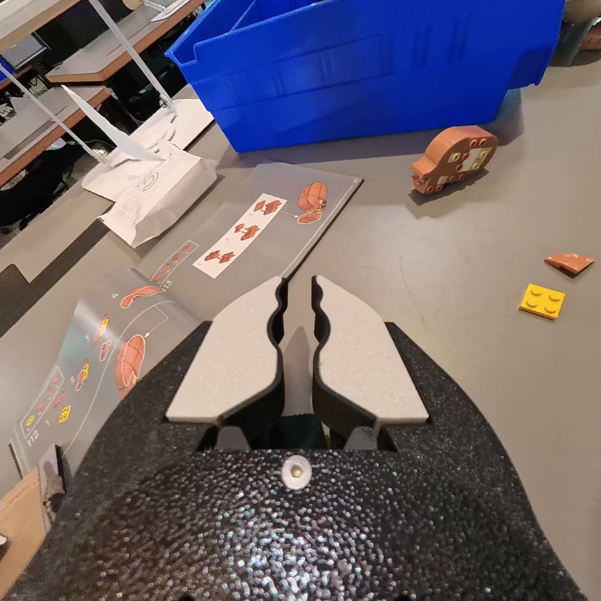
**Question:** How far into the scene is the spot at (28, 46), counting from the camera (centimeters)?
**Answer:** 141.2 cm or so.

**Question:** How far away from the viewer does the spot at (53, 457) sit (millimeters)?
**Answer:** That's 169 mm.

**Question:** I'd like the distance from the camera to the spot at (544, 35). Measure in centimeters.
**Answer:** Approximately 16.2 cm.

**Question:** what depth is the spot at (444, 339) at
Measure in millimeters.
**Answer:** Looks like 148 mm.

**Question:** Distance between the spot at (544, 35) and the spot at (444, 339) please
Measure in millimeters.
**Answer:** roughly 207 mm

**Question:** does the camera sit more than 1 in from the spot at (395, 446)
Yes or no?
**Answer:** yes

